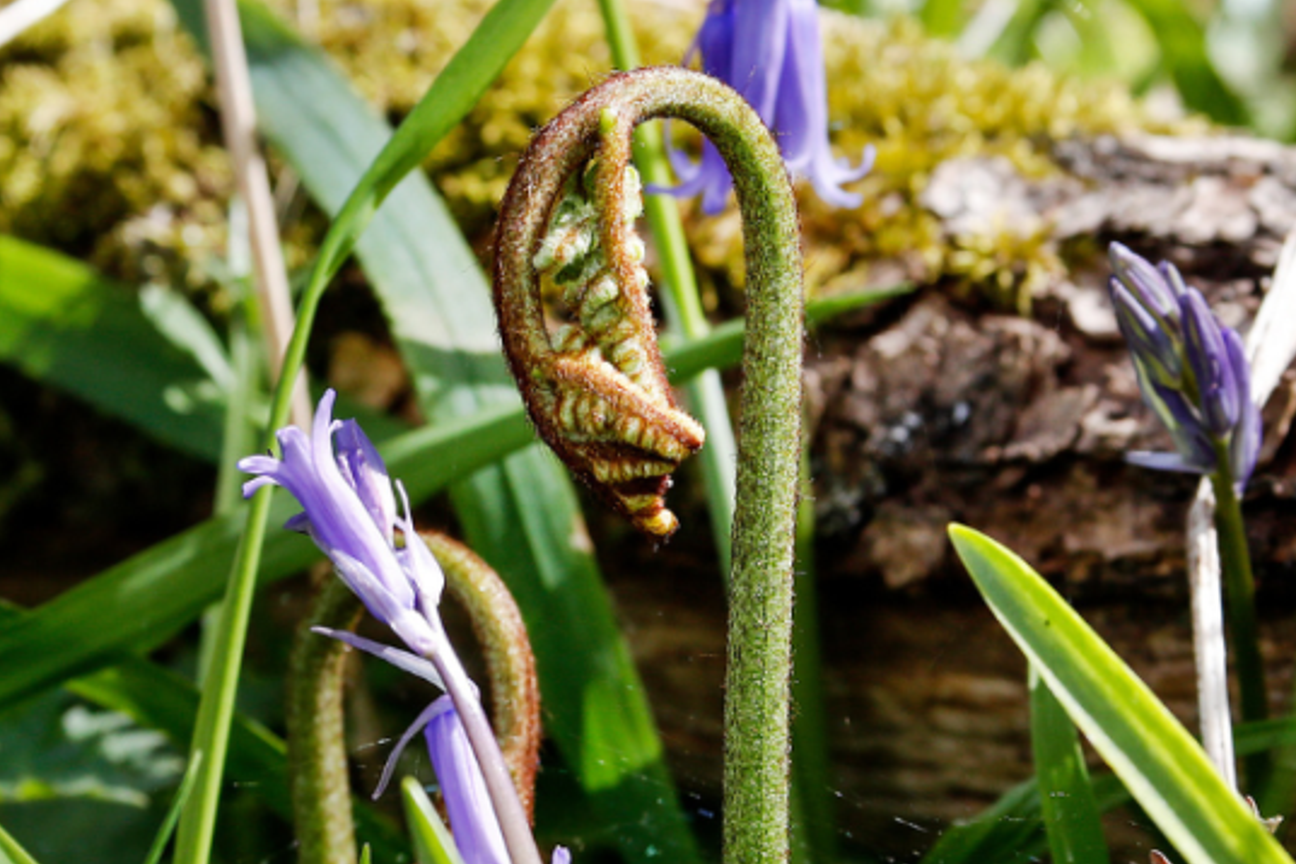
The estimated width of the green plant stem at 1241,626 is four millimetres.
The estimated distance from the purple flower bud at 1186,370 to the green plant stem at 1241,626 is thirty-three millimetres.
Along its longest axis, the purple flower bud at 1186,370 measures twenty-seven millimetres.
